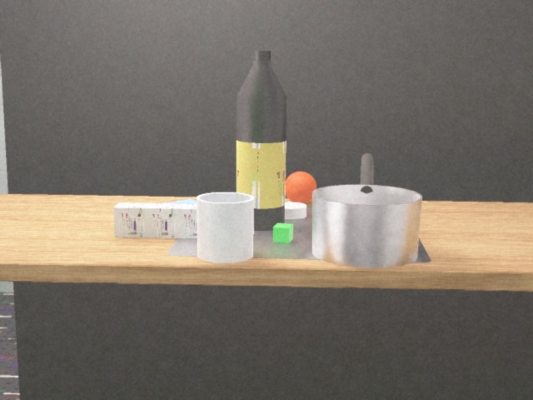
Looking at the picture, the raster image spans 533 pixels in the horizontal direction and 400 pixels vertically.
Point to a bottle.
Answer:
(262, 142)

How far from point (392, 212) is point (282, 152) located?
293mm

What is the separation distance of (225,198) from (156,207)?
13.5 cm

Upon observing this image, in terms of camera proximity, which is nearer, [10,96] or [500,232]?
[500,232]

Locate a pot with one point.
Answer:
(366, 224)

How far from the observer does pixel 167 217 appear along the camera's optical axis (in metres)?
1.274

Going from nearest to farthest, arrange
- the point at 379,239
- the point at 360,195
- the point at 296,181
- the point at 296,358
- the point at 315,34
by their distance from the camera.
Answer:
the point at 379,239 < the point at 360,195 < the point at 296,181 < the point at 315,34 < the point at 296,358

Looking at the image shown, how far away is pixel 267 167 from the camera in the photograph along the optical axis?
132.2 centimetres

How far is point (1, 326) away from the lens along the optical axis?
3.434m

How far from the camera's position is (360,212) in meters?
1.107

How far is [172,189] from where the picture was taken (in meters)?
1.912

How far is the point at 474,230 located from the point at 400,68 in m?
0.601

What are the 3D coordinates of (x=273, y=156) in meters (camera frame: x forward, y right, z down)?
(1.322, 0.012, -0.076)

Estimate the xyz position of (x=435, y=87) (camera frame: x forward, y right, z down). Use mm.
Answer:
(1845, 410, -271)

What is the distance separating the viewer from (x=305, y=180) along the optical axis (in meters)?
1.543

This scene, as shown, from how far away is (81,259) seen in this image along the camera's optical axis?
3.783 ft

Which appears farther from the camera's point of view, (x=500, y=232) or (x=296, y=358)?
(x=296, y=358)

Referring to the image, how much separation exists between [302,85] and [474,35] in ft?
1.394

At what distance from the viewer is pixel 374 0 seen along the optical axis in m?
1.809
